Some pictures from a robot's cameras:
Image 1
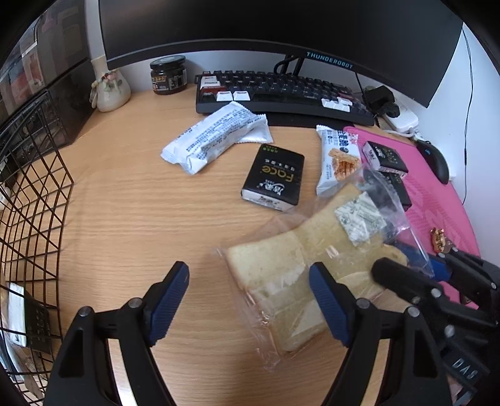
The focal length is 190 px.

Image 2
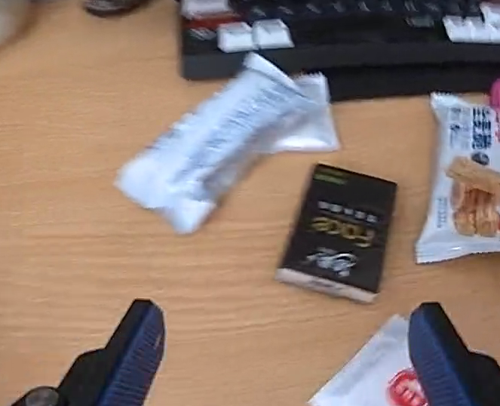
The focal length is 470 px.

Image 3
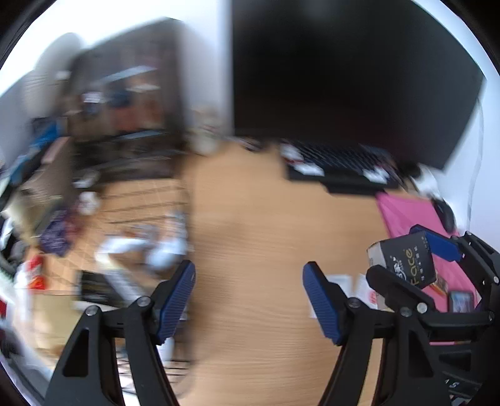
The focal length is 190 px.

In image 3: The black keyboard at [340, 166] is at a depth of 37.3 centimeters.
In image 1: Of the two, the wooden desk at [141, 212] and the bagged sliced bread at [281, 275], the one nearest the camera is the bagged sliced bread.
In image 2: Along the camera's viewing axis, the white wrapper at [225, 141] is 23.9 centimeters out.
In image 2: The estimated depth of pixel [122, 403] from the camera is 8.8 centimeters.
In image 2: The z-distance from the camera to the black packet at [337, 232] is 21.5 centimeters.
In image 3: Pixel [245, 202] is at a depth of 34.0 centimeters.
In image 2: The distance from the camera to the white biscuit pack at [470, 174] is 22.6 centimeters.
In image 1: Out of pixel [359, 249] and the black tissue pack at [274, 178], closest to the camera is pixel [359, 249].
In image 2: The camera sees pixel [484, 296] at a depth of 21.4 centimeters.
